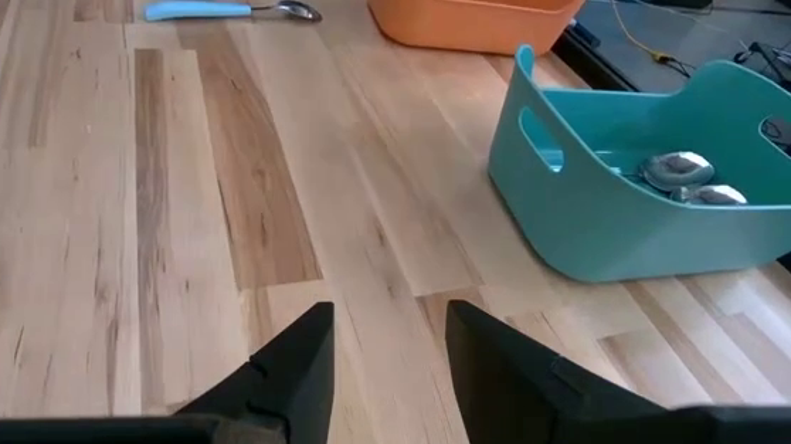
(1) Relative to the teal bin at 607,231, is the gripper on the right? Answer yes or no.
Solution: no
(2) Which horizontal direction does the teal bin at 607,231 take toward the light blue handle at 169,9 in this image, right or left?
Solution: left
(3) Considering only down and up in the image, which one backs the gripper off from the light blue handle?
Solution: down
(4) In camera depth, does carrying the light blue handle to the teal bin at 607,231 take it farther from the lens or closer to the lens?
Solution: closer
